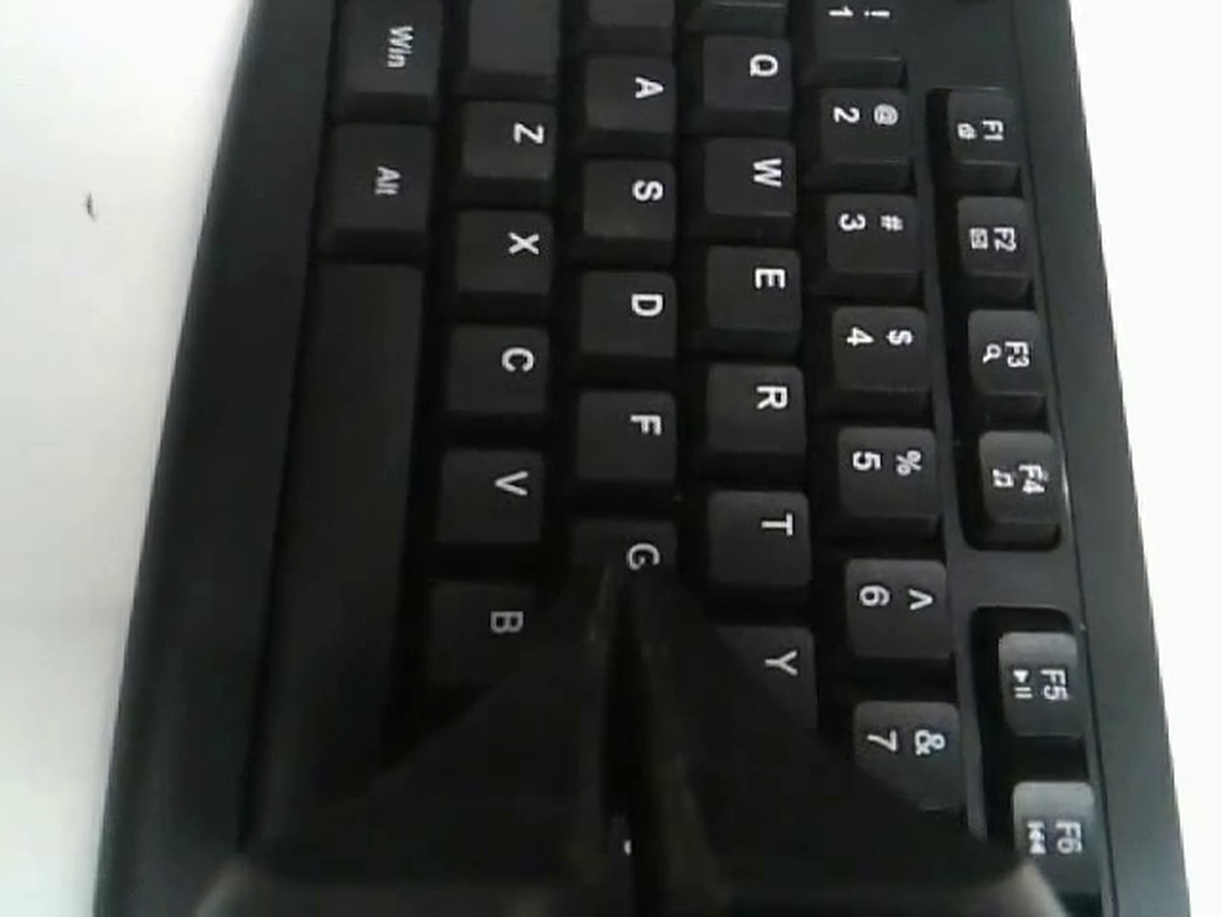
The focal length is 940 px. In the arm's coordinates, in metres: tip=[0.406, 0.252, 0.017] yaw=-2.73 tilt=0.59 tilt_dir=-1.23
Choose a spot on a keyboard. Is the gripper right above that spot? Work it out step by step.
Keyboard: at (715, 291)
Going straight down, the gripper lands at: (617, 681)
Offset right in the image ≈ 0.014 m
Offset up in the image ≈ 0.057 m
Image right, in the arm's axes = (cos(yaw), sin(yaw)) = (cos(-2.73), sin(-2.73)) = (-0.916, -0.400)
Image up, in the arm's axes = (-sin(yaw), cos(yaw)) = (0.400, -0.916)
Move = offset right · image right + offset up · image up = 0.014 · (-0.916, -0.400) + 0.057 · (0.400, -0.916) = (0.010, -0.058) m
Target = tip + move = (0.406, 0.252) + (0.010, -0.058) = (0.416, 0.194) m
Length of the move = √(0.010² + (-0.058)²) = 0.059 m
Lined up (within 0.02 m)? 0.059 ≥ 0.02, so no
